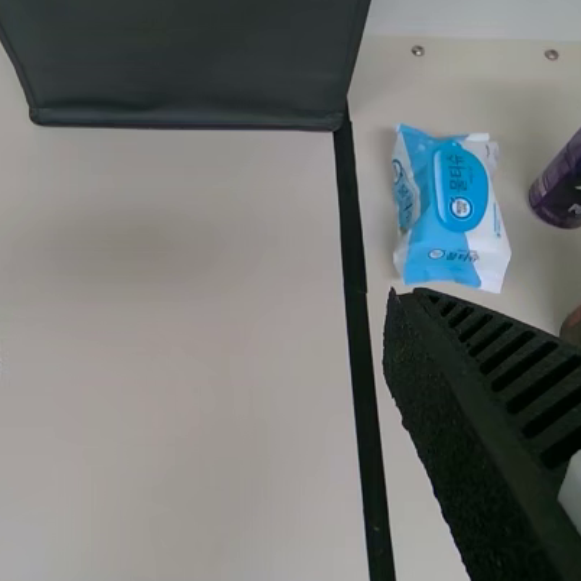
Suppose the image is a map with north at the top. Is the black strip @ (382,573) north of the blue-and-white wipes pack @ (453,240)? no
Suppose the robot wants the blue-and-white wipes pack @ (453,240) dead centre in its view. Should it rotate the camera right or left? right
